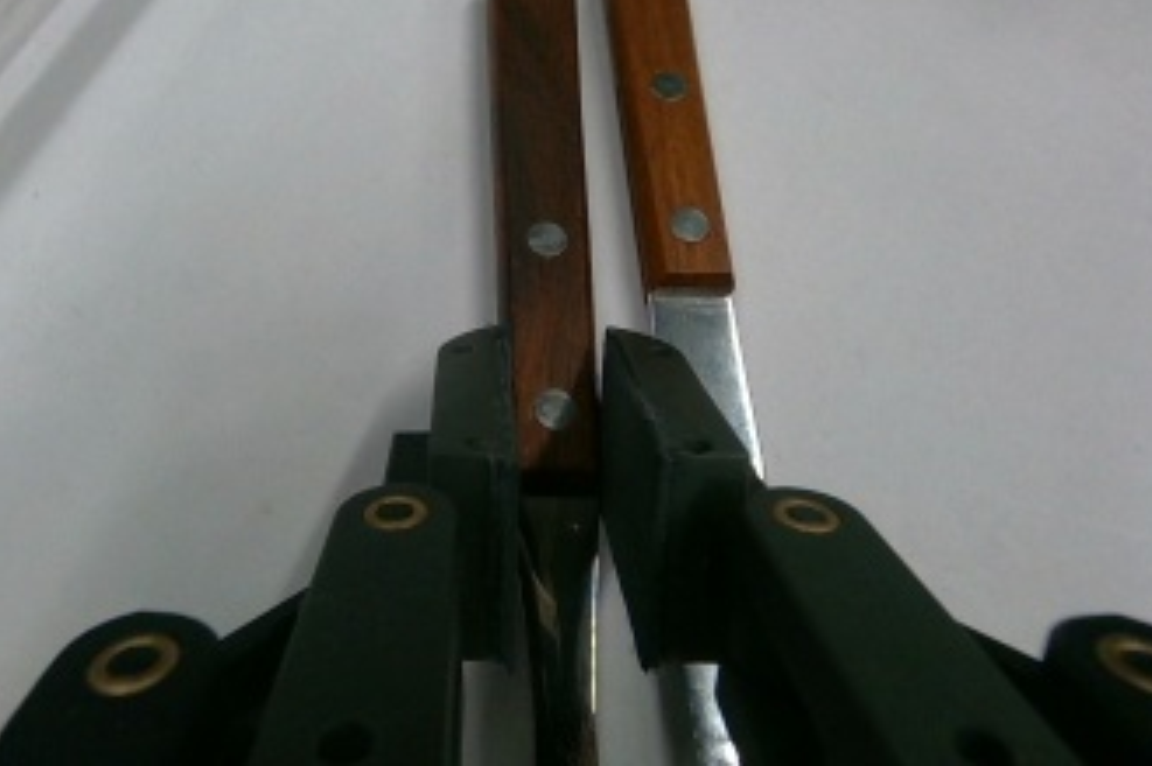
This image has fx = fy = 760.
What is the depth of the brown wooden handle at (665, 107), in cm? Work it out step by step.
True span: about 1.3 cm
Edge pixels: (622, 114), (701, 102)
Span in the image = sqrt((701 - 622)^2 + (114 - 102)^2) = 80 px
Depth = focal length * true span / span in the image = 760 * 1.3 / 80 = 12.3 cm
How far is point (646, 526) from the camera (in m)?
0.073
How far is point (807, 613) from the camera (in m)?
0.055
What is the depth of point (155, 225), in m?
0.122
